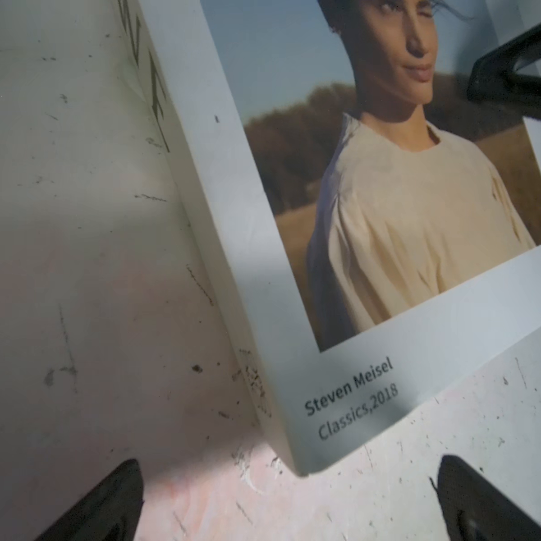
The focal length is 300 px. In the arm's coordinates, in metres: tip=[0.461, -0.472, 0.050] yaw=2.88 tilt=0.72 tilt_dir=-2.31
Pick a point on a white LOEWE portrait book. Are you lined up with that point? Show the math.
White LOEWE portrait book: pixel (383, 209)
Spot straight below the gripper: (255, 441)
Error right in the picture ≈ 0.034 m
Error up in the picture ≈ 0.082 m
Picture right, in the arm's axes = (cos(yaw), sin(yaw)) = (cos(2.88), sin(2.88)) = (-0.966, 0.259)
Picture up, in the arm's axes = (-sin(yaw), cos(yaw)) = (-0.259, -0.966)
Move = error right · picture right + error up · picture up = 0.034 · (-0.966, 0.259) + 0.082 · (-0.259, -0.966) = (-0.054, -0.070) m
New position = tip + move = (0.461, -0.472) + (-0.054, -0.070) = (0.407, -0.542) m
Length of the move = √((-0.054)² + (-0.070)²) = 0.088 m
Lined up (within 0.02 m)? 0.088 ≥ 0.02, so no
